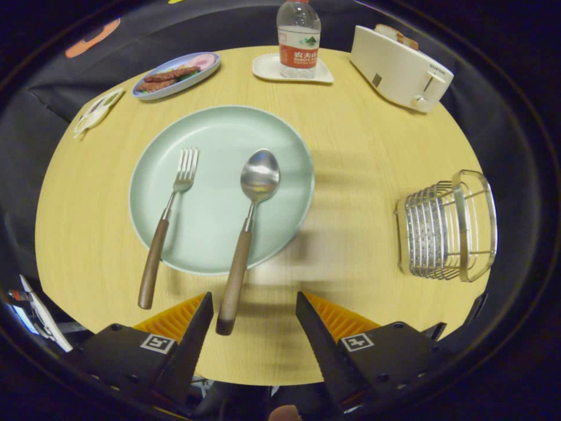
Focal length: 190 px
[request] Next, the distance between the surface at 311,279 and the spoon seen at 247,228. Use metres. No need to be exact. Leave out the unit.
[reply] 0.08
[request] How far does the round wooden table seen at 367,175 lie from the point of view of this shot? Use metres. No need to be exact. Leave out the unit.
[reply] 0.20
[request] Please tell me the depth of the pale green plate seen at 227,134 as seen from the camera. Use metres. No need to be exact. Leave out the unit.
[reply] 0.21
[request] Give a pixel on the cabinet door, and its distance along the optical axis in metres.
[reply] cabinet door not found
